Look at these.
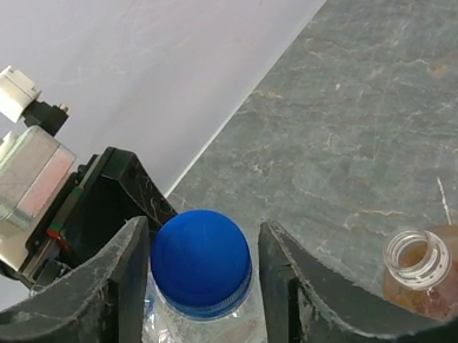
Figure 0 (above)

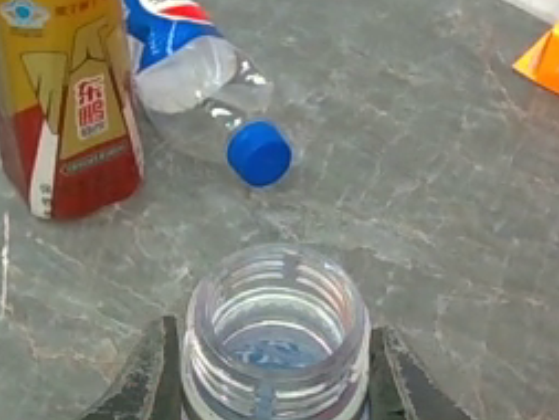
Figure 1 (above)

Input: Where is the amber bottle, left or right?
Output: left
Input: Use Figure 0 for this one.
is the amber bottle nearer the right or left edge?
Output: right
